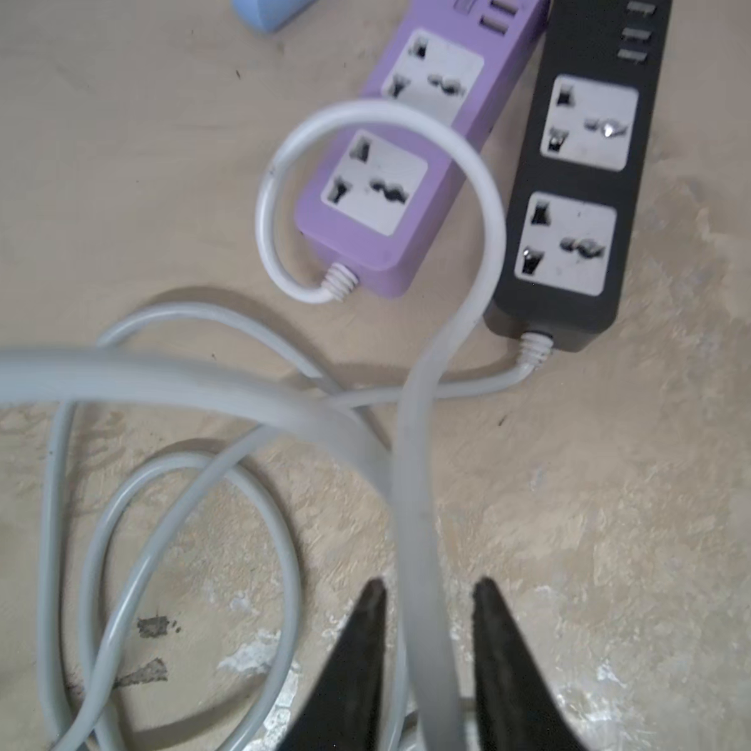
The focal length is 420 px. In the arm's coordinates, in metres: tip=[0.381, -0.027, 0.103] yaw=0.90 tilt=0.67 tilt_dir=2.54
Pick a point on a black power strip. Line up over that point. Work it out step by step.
Black power strip: pixel (584, 176)
Spot straight below the gripper: (433, 612)
Error right in the image ~ 0.058 m
Error up in the image ~ 0.136 m
Image right, in the arm's axes = (cos(yaw), sin(yaw)) = (cos(0.90), sin(0.90)) = (0.622, 0.783)
Image up, in the arm's axes = (-sin(yaw), cos(yaw)) = (-0.783, 0.622)
Move = error right * image right + error up * image up = 0.058 * (0.622, 0.783) + 0.136 * (-0.783, 0.622) = (-0.070, 0.130) m
Target = tip + move = (0.381, -0.027) + (-0.070, 0.130) = (0.311, 0.103) m
Distance to move = sqrt((-0.070)**2 + 0.130**2) = 0.148 m
Lined up to begin with (within 0.02 m)? 0.148 >= 0.02, so no
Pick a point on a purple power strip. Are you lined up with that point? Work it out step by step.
Purple power strip: pixel (382, 188)
Spot straight below the gripper: (433, 612)
Error right in the image ~ -0.024 m
Error up in the image ~ 0.134 m
Image right, in the arm's axes = (cos(yaw), sin(yaw)) = (cos(0.90), sin(0.90)) = (0.622, 0.783)
Image up, in the arm's axes = (-sin(yaw), cos(yaw)) = (-0.783, 0.622)
Move = error right * image right + error up * image up = -0.024 * (0.622, 0.783) + 0.134 * (-0.783, 0.622) = (-0.120, 0.065) m
Target = tip + move = (0.381, -0.027) + (-0.120, 0.065) = (0.261, 0.038) m
Distance to move = sqrt((-0.120)**2 + 0.065**2) = 0.136 m
Lined up (within 0.02 m)? 0.136 >= 0.02, so no
